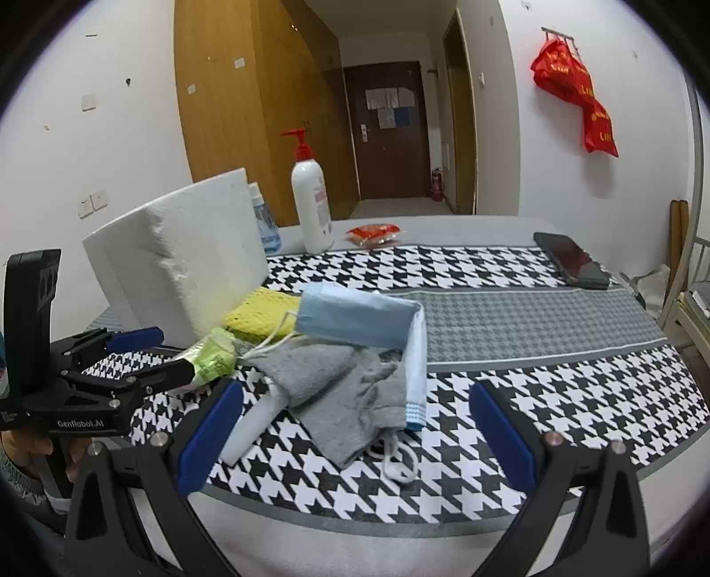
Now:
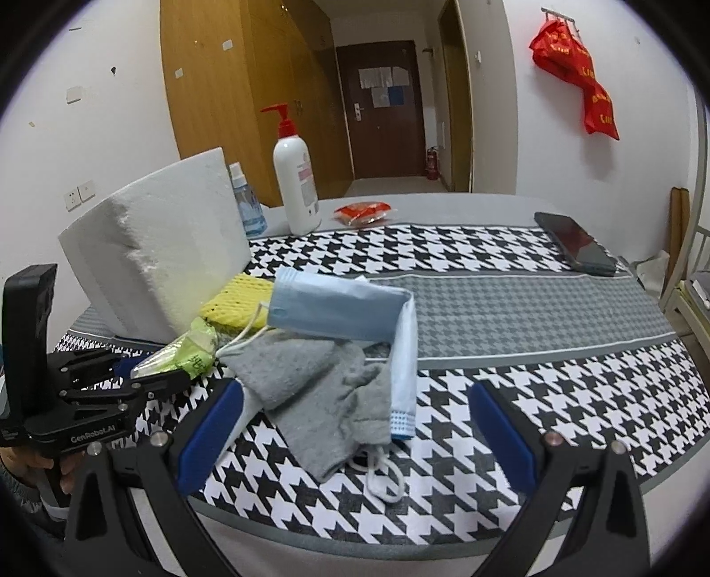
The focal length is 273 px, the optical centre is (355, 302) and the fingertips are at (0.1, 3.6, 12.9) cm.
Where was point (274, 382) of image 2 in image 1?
[301, 380]
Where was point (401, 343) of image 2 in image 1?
[413, 347]
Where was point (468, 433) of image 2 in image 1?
[472, 426]
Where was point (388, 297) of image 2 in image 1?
[401, 308]
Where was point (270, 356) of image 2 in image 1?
[297, 357]
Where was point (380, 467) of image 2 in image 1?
[395, 454]
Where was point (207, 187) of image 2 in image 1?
[231, 205]
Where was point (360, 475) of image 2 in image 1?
[377, 462]
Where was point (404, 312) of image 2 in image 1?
[415, 321]
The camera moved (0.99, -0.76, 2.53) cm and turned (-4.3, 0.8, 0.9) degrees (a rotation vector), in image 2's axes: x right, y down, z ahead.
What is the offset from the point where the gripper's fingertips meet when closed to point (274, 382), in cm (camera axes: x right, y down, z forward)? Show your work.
Match in image 1: (301, 380)
Lens distortion: too large to triangulate
Depth ≈ 14.6 cm
Right of the camera ≈ -4.6 cm
Down from the camera ≈ 4.6 cm
Offset = (right, down, depth) - fingertips = (-4.6, 4.6, 14.6) - (0.1, 3.6, 12.9) = (-4.7, 1.0, 1.7) cm
Would closing now pinch that exact spot? maybe
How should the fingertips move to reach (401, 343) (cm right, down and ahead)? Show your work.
Match in image 1: (413, 347)
Lens distortion: small
Corrected for the turn = (413, 347) rotated by (4.3, -0.8, -0.9) degrees = (409, 325)
Parallax in y = 325 - 343 = -18 px
Pixels from centre = 325 - 302 = 23 px
Depth = (focal length · move down - pixels from centre · move ahead) / parallax = (273 · (-0.76) - 23 · 2.53) / (-18) = (-207.48 - 58.19) / (-18) = -265.67 / (-18) = 14.8 cm
Right of the camera = (x - centre x) · depth / focal length = (401 - 355) · 14.8 / 273 = 2.5 cm
Down from the camera = (y - centre y) · depth / focal length = (343 - 302) · 14.8 / 273 = 2.2 cm
Offset = (right, down, depth) - fingertips = (2.5, 2.2, 14.8) - (0.1, 3.6, 12.9) = (2.4, -1.4, 1.9) cm
Would closing now pinch that exact spot? no
